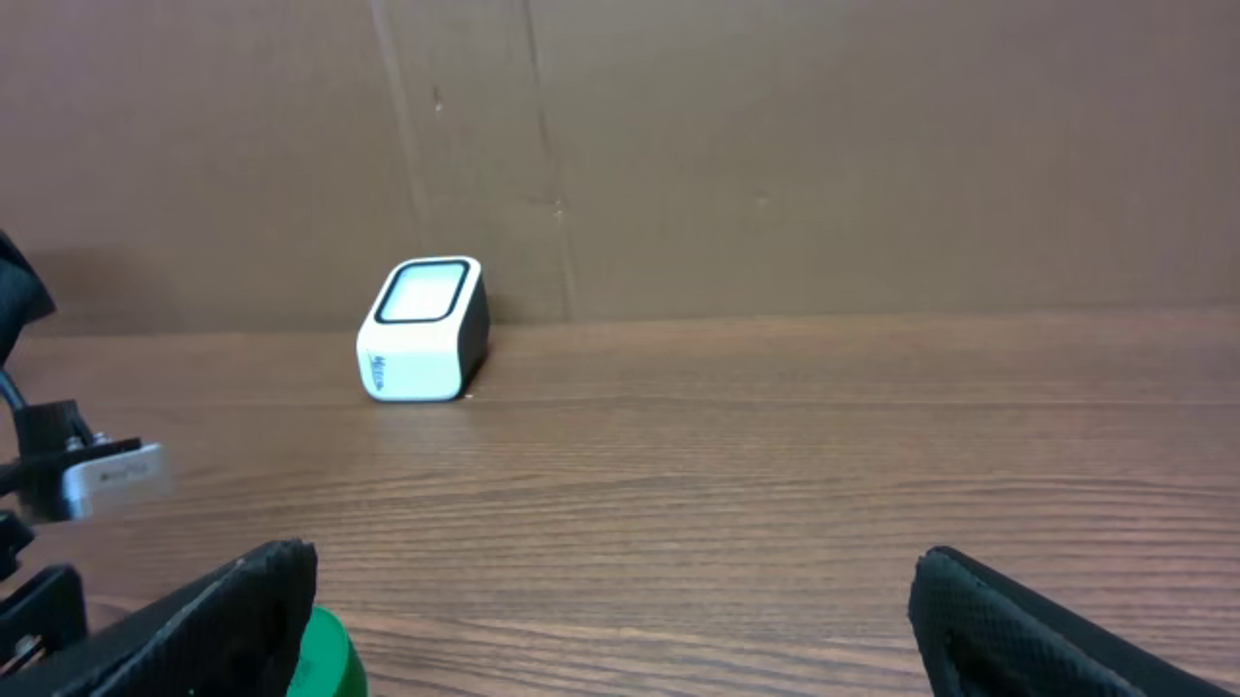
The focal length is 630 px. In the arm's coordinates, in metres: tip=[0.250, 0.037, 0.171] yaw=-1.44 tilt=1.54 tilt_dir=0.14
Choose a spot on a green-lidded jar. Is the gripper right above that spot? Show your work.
Green-lidded jar: pixel (330, 655)
Going straight down, the gripper lands: below the image
Gap right in the image ≈ -0.105 m
Gap up in the image ≈ 0.069 m
Image right, in the arm's axes = (cos(yaw), sin(yaw)) = (cos(-1.44), sin(-1.44)) = (0.130, -0.991)
Image up, in the arm's axes = (-sin(yaw), cos(yaw)) = (0.991, 0.130)
Move = gap right × image right + gap up × image up = -0.105 × (0.130, -0.991) + 0.069 × (0.991, 0.130) = (0.055, 0.113) m
Target = tip + move = (0.250, 0.037) + (0.055, 0.113) = (0.305, 0.150) m
Distance to move = √(0.055² + 0.113²) = 0.126 m
Lined up (within 0.02 m)? 0.126 ≥ 0.02, so no
